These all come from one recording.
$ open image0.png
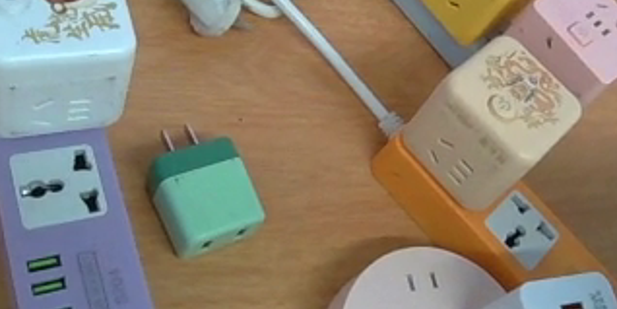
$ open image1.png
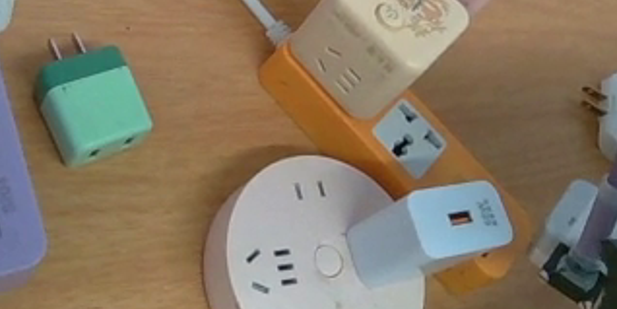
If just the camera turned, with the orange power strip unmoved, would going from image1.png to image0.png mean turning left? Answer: yes
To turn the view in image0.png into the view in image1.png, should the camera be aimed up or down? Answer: down
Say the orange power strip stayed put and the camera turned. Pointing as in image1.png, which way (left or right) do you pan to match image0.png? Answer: left
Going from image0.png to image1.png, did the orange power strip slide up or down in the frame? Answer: up
